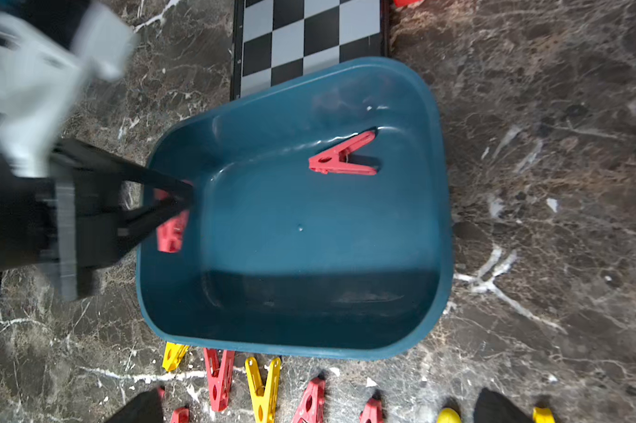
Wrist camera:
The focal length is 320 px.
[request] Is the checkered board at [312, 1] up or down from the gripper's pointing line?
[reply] up
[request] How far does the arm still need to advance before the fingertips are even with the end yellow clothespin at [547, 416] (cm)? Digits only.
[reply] 5.3
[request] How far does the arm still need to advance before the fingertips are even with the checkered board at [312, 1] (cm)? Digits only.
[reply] 24.7
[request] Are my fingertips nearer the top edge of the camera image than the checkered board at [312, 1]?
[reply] no
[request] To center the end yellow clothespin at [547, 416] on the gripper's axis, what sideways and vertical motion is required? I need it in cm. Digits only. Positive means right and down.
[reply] (13.0, 8.2)
